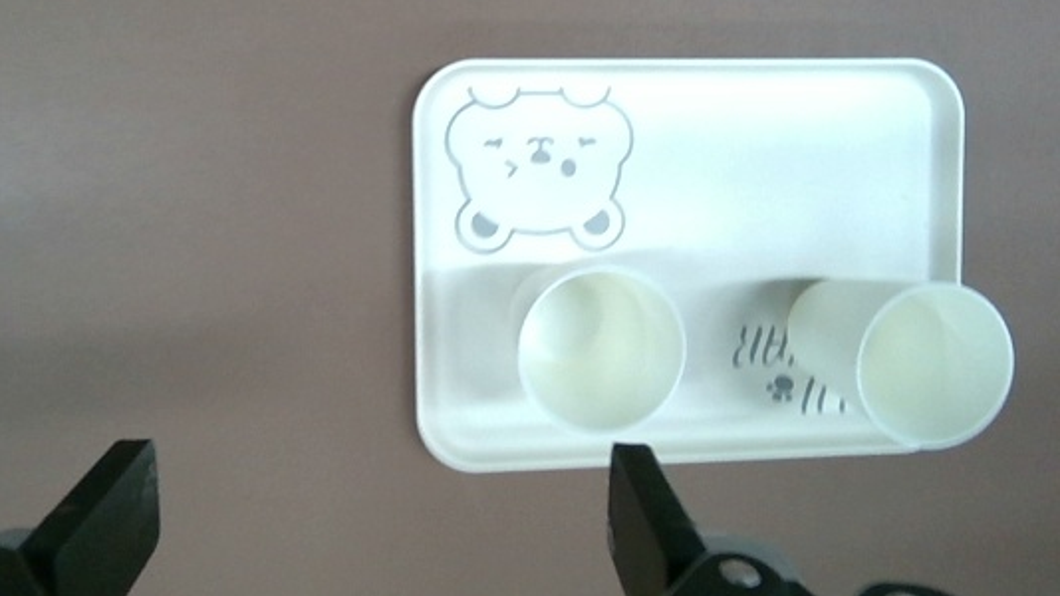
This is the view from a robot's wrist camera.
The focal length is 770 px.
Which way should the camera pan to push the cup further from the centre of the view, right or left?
left
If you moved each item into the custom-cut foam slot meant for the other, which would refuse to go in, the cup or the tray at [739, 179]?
the tray
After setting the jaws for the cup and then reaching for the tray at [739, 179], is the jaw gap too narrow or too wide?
too narrow
